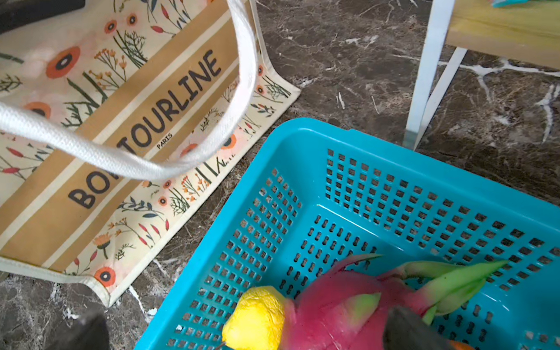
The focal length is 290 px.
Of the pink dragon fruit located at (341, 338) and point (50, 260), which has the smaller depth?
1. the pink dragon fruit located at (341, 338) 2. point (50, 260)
1
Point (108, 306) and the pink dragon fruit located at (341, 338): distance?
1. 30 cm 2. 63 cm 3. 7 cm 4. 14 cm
1
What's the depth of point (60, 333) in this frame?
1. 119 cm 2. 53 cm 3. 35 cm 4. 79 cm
3
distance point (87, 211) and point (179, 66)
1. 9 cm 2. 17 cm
2
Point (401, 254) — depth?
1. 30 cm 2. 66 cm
1
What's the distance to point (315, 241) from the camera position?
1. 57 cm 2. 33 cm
2
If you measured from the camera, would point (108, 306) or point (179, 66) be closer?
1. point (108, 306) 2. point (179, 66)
2
